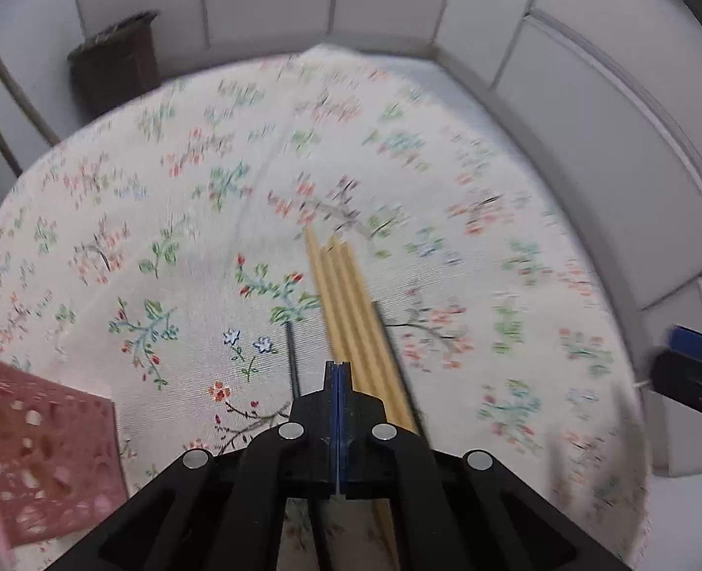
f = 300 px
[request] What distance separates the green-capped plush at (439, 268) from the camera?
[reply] Not in the image.
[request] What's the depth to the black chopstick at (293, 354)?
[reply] About 15.2 centimeters.
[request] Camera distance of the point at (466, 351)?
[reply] About 16.3 centimeters.
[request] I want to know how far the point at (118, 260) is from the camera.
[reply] About 15.1 centimeters.
